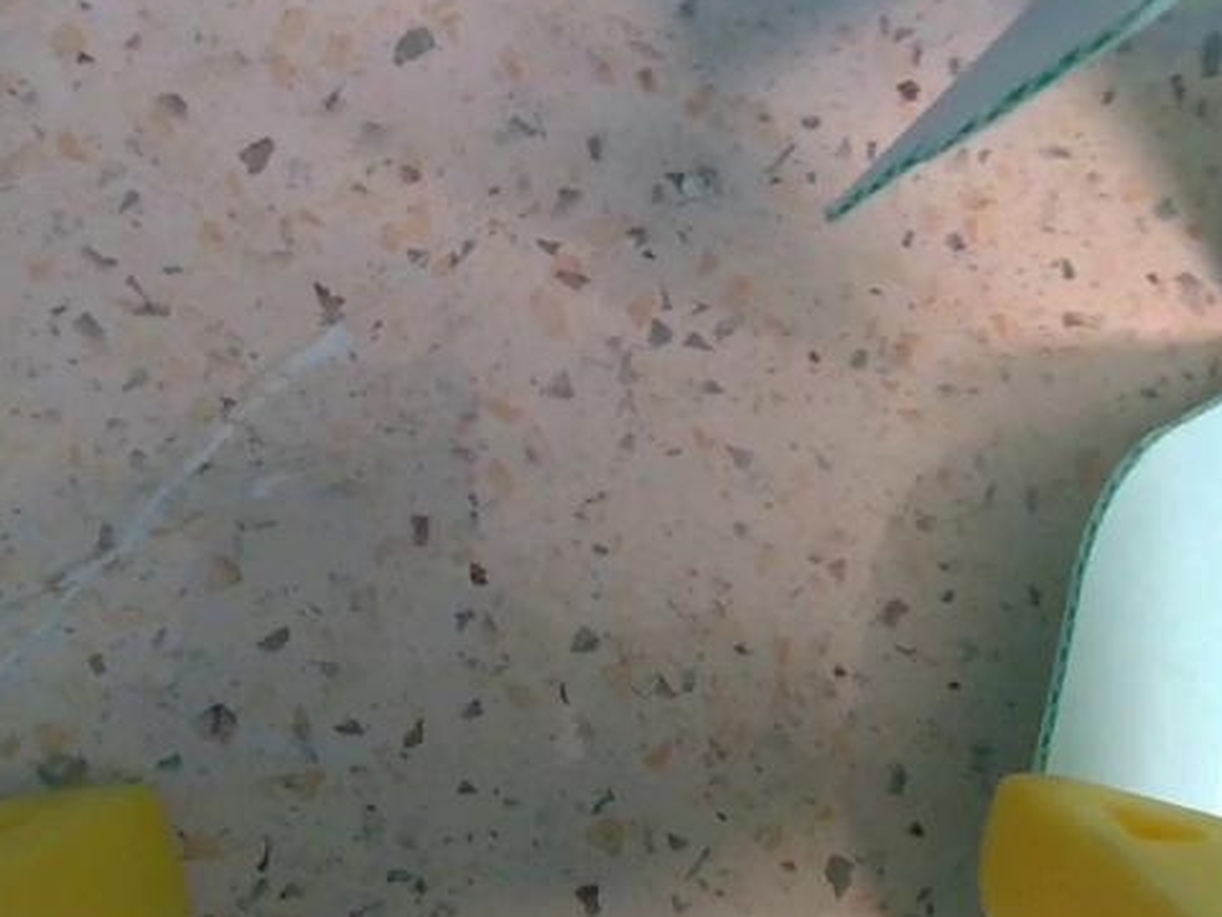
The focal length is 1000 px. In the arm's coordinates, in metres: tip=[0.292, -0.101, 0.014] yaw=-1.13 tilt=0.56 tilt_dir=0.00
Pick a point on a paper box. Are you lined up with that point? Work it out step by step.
Paper box: at (1207, 686)
Going straight down, the gripper lands at: (546, 799)
Error right in the image: about 0.080 m
Error up in the image: about 0.008 m
Image right, in the arm's axes = (cos(yaw), sin(yaw)) = (cos(-1.13), sin(-1.13)) = (0.427, -0.904)
Image up, in the arm's axes = (-sin(yaw), cos(yaw)) = (0.904, 0.427)
Move = error right * image right + error up * image up = 0.080 * (0.427, -0.904) + 0.008 * (0.904, 0.427) = (0.041, -0.069) m
New position = tip + move = (0.292, -0.101) + (0.041, -0.069) = (0.333, -0.170) m
Distance to move = sqrt(0.041^2 + (-0.069)^2) = 0.080 m
Lined up (within 0.02 m)? 0.080 >= 0.02, so no
